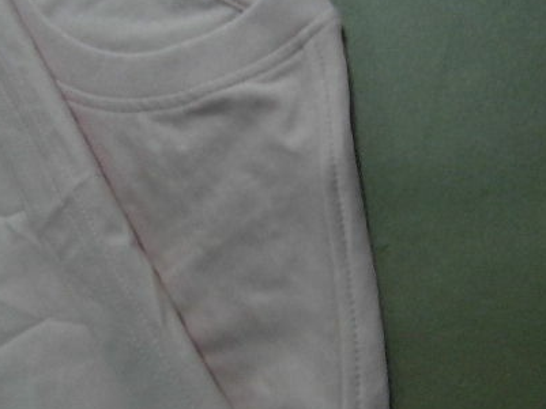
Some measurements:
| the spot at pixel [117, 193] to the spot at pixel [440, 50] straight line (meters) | 0.11 |
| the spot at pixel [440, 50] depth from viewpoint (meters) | 0.18 |
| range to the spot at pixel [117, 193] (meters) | 0.21 |
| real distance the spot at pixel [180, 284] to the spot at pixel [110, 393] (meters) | 0.04 |
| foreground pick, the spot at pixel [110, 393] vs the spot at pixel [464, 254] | spot at pixel [464, 254] |
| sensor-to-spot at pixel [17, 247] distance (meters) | 0.22 |
